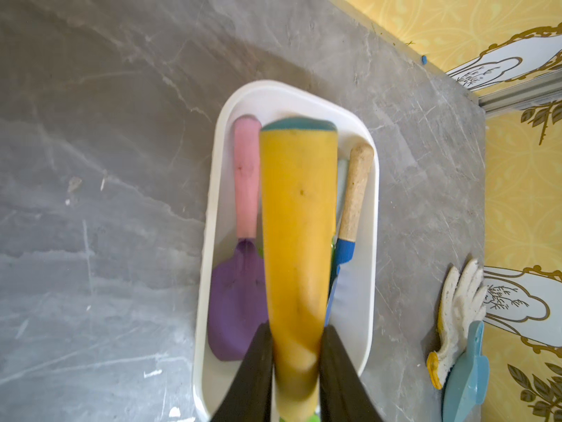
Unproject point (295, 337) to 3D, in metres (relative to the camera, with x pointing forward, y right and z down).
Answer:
(0.078, 0.005, 0.039)

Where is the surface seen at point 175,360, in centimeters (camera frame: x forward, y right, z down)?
(20.6, -8.9, 11.8)

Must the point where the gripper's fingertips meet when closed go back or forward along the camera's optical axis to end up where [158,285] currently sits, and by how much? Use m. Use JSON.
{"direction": "forward", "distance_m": 0.103}

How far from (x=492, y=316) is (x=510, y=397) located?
152 millimetres

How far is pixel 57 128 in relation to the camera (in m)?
0.17

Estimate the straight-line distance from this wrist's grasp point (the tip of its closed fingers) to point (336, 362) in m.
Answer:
0.03

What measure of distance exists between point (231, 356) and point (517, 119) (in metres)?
0.72

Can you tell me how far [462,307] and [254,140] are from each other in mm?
478

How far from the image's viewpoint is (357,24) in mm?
315

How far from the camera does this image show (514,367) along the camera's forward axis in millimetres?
490

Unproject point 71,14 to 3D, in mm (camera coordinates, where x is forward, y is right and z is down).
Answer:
(173, -151, -133)

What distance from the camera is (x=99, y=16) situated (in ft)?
0.59

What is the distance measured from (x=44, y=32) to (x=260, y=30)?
17.4 centimetres

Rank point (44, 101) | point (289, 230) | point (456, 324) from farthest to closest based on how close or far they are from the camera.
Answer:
point (456, 324), point (44, 101), point (289, 230)

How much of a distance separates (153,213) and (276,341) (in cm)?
16.1

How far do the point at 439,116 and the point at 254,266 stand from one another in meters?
0.43

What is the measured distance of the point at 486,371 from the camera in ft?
1.45

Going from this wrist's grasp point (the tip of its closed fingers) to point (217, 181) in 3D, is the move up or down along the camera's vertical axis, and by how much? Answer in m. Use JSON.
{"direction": "up", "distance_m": 0.066}

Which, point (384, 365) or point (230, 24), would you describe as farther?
point (384, 365)

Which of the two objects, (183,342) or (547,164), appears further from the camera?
(547,164)

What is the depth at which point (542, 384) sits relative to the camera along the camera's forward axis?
453 millimetres

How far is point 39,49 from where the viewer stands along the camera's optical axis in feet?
0.54

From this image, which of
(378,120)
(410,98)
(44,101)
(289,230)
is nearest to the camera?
(289,230)

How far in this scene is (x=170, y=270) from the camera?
20.4cm

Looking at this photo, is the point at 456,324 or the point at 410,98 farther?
the point at 456,324

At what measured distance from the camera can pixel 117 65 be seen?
0.612ft

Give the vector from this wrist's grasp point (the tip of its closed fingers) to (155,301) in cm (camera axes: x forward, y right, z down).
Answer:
(10.2, -10.6, 2.1)
